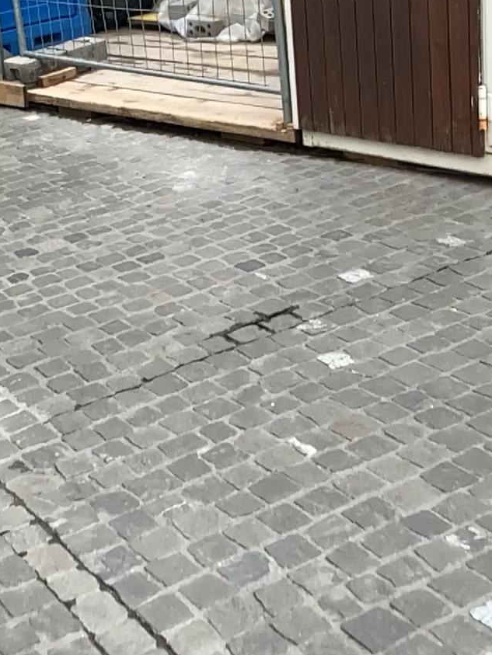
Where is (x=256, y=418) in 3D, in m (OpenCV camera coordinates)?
(0.02, 0.23, 3.28)

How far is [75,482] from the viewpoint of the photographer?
3.05 metres

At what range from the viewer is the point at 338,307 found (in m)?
3.90

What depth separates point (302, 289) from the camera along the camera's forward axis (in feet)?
13.3

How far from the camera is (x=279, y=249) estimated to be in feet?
14.4

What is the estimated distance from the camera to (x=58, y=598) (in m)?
2.62

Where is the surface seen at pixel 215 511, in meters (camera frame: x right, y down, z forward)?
(-0.07, 0.42, 2.89)

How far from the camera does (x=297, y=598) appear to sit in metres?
2.59

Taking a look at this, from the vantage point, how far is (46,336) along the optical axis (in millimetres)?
3850

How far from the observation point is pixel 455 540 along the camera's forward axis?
2725 millimetres

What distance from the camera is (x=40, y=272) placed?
4.34 m
